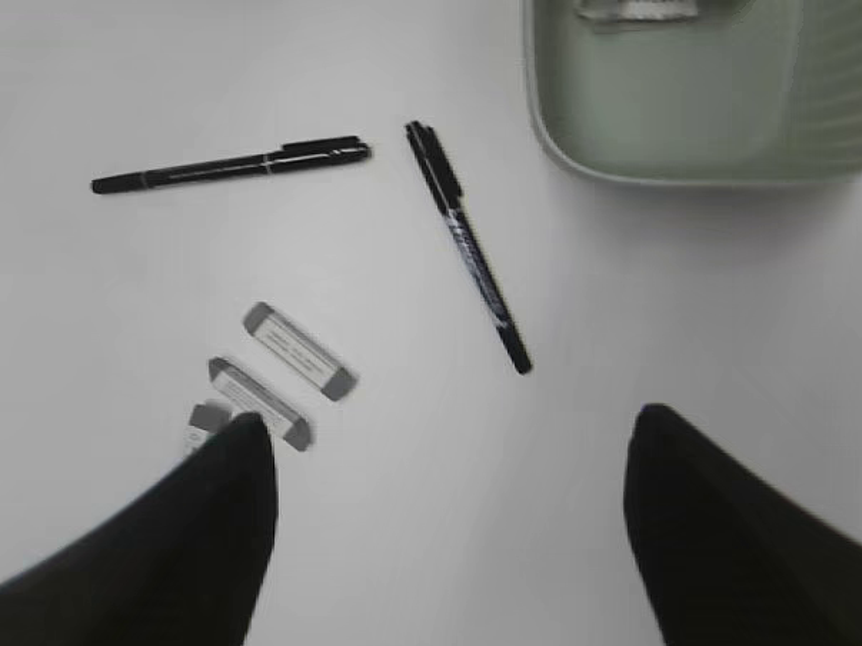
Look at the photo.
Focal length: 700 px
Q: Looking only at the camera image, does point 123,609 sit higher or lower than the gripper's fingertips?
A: lower
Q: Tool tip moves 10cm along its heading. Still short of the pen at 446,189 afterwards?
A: yep
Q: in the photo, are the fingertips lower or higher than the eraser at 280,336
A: lower
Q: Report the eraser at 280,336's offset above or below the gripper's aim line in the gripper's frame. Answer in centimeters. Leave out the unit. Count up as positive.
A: -8.3
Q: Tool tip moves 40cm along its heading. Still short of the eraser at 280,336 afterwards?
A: nope
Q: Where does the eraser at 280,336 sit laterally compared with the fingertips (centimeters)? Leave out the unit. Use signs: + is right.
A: -8.3
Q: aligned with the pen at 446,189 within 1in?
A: yep
